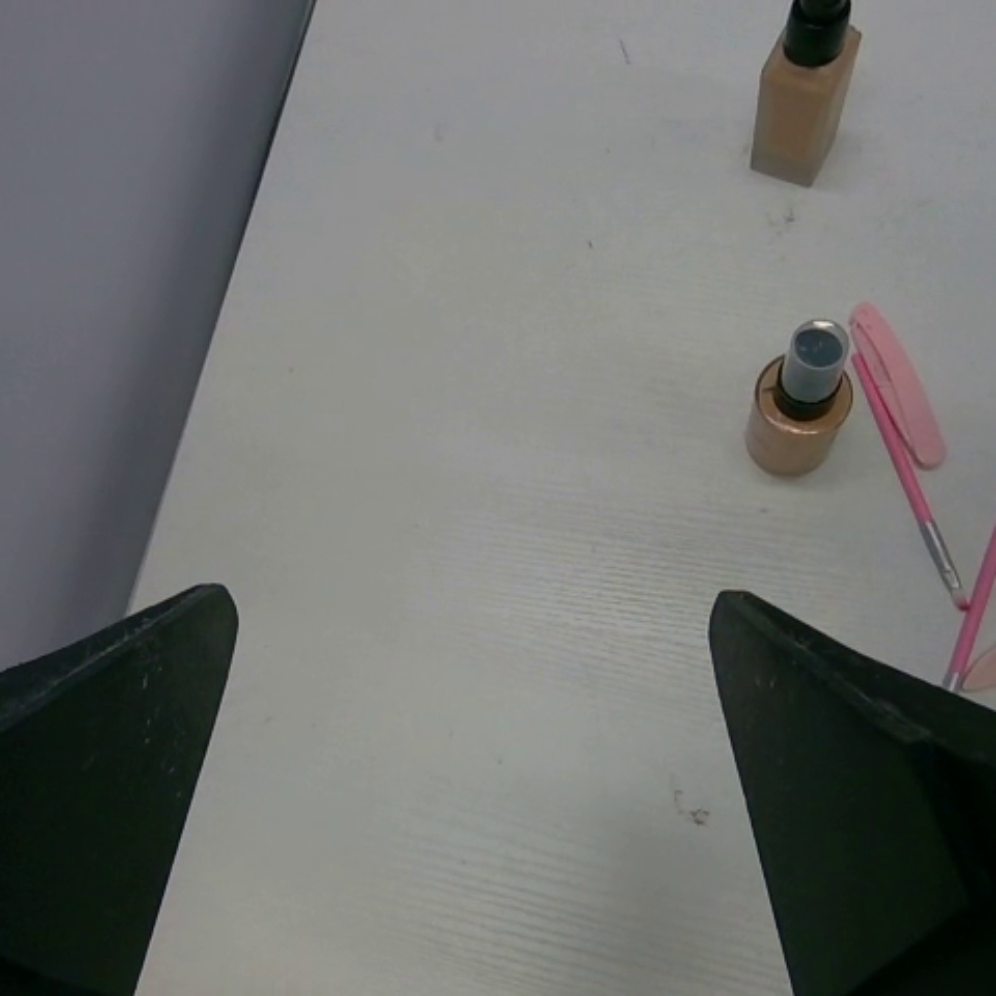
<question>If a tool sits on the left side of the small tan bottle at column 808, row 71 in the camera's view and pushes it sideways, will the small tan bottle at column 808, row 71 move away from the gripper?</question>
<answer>yes</answer>
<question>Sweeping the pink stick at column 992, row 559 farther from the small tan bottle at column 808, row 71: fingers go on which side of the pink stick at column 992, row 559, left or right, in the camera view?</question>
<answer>left</answer>
